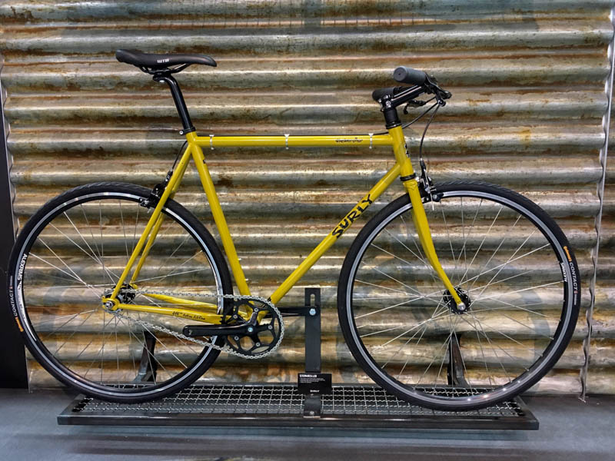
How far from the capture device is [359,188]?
8.38 ft

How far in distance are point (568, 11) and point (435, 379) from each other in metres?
2.10

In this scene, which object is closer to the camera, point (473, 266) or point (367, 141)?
point (367, 141)

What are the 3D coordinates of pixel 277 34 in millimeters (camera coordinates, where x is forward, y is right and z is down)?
(2469, -162, -1049)

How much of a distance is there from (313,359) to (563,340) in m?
1.22

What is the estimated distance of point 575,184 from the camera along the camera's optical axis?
2527 millimetres

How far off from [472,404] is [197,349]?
1483 mm

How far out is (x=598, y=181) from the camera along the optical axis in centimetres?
251

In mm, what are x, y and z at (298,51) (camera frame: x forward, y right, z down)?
(2488, -48, -966)

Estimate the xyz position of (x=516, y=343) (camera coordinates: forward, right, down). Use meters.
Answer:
(2.60, 1.18, 0.64)

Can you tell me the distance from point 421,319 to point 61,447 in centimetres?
194

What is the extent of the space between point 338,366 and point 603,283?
61.4 inches

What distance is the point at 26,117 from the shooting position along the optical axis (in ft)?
8.44

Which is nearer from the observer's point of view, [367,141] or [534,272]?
[367,141]

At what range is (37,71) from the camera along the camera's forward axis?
8.38 feet

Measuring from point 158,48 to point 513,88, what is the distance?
1.92 meters

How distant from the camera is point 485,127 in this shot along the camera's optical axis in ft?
8.21

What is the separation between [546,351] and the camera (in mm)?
2273

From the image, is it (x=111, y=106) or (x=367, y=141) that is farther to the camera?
(x=111, y=106)

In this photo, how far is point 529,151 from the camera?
2510mm

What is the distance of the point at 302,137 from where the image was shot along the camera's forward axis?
2176 millimetres
